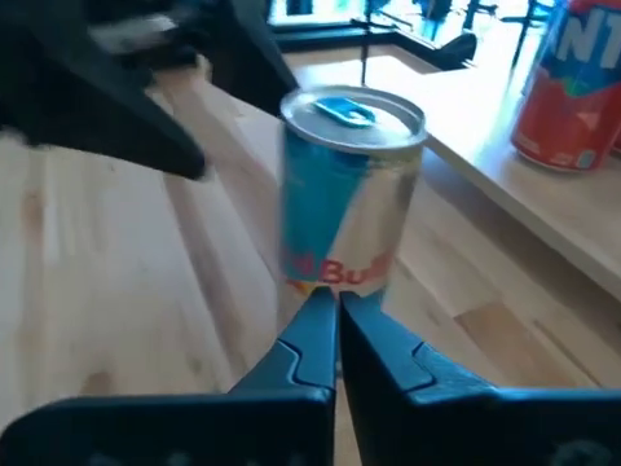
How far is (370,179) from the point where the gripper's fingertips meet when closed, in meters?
0.044

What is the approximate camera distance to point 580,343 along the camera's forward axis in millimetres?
246

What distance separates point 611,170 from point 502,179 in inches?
3.56

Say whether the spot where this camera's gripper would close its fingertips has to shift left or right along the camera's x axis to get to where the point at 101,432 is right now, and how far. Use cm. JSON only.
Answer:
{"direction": "left", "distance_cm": 2.6}

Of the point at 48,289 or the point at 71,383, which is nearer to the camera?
the point at 71,383

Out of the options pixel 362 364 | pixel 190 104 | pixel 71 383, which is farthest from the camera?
pixel 190 104

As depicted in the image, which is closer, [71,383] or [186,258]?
[71,383]

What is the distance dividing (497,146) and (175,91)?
0.354 meters

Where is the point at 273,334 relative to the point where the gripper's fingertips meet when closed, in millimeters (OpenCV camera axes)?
(-30, 39, 129)

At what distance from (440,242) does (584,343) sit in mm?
107

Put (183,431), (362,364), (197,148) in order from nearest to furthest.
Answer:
(183,431) < (362,364) < (197,148)

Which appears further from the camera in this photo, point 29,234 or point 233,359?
point 29,234

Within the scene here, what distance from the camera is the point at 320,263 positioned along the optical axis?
15.9 centimetres

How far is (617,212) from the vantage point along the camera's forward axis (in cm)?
27.2

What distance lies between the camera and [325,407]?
0.117ft

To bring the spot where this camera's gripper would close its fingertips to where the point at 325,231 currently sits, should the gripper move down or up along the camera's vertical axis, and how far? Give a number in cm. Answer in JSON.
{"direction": "up", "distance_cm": 2.0}

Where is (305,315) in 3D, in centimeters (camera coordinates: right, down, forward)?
(-0.1, 1.7, 8.6)

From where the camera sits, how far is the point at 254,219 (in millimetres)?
315

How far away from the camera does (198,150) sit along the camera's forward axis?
153 mm

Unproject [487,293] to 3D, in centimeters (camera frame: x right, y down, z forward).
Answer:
(11.4, 3.9, 27.2)

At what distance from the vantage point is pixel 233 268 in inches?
10.82

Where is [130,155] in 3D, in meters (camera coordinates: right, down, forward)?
(-0.070, -0.030, 0.162)

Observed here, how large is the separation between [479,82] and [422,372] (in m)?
0.442

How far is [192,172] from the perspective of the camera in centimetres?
15.5

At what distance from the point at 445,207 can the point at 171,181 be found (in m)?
0.226

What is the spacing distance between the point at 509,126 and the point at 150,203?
0.303m

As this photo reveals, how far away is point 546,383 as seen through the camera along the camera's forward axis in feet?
0.737
